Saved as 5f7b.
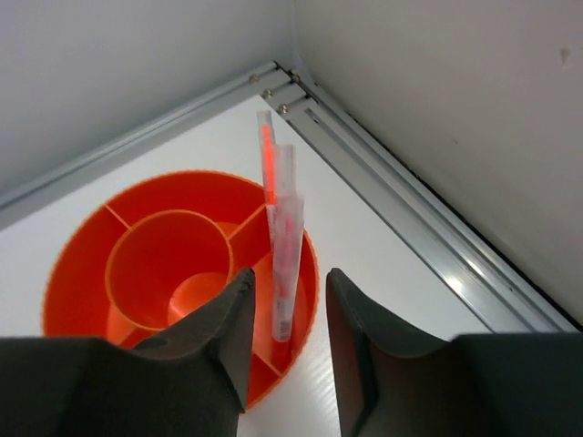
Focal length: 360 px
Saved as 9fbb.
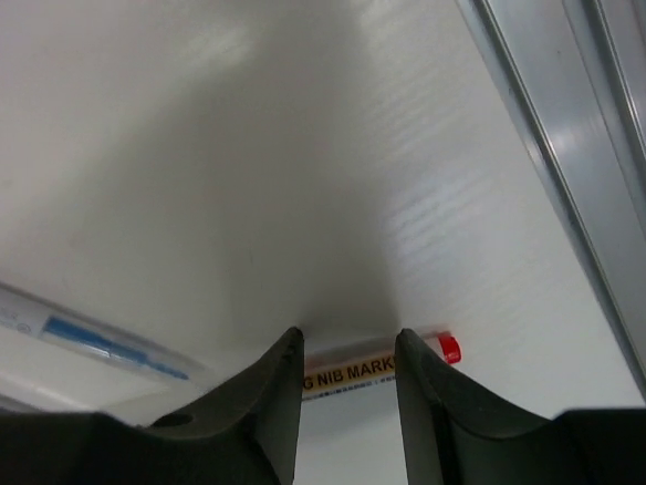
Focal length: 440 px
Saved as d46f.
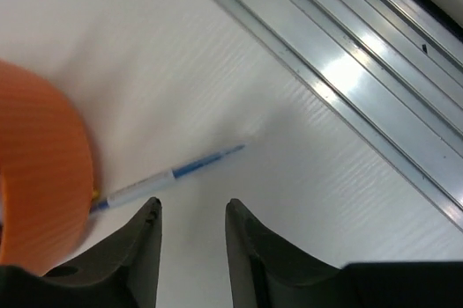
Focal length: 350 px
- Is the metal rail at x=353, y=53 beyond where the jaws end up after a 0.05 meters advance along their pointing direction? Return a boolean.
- true
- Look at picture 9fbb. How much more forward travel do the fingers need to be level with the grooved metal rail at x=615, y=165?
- 0.037 meters in the pointing direction.
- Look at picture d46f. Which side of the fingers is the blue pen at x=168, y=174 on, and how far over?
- Estimate: 0.017 meters left.
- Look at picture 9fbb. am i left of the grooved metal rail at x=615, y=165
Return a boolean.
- true
